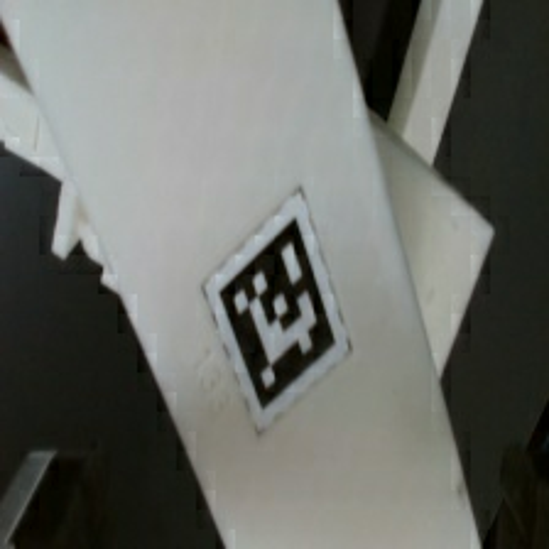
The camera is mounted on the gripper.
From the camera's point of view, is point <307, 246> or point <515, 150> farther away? point <515, 150>
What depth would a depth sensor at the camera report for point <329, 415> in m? 0.089 meters
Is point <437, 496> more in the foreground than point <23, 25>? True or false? false
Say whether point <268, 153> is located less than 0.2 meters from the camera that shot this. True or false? true
